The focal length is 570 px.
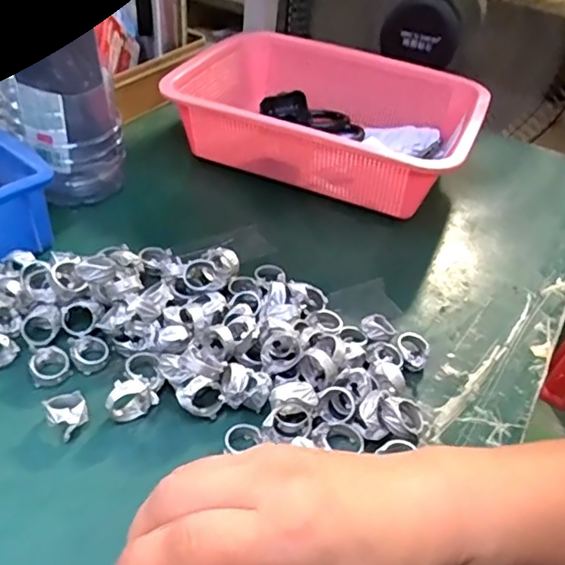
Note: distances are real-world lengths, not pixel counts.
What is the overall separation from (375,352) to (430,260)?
0.143 m

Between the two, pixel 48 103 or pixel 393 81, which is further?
pixel 393 81

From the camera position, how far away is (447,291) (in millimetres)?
481

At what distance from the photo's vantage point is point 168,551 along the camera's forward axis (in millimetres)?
190

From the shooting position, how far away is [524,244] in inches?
21.50

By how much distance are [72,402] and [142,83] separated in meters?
0.429

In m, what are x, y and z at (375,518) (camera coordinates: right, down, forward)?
(0.034, 0.086, 0.210)

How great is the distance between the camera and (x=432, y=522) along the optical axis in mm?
221

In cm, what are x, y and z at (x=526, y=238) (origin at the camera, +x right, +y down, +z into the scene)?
(23.6, -4.2, 55.5)

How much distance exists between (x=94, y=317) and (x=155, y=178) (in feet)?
0.690

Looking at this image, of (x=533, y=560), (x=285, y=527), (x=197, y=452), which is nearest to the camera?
(x=285, y=527)

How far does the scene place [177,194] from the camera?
1.849 feet

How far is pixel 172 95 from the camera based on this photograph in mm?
541

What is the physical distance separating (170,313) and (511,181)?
1.372ft

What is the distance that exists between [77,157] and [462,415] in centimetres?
38.5

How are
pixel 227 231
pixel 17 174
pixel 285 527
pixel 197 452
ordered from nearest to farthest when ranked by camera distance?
pixel 285 527
pixel 197 452
pixel 17 174
pixel 227 231

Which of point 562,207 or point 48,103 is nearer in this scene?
point 48,103

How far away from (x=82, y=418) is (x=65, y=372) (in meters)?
0.046

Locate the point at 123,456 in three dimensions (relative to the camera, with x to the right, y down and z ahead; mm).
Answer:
(-96, 105, 345)

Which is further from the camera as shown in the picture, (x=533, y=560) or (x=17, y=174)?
(x=17, y=174)

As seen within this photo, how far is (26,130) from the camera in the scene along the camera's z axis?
0.496 metres

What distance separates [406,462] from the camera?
245 millimetres

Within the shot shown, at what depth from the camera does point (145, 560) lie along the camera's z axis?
19.3cm
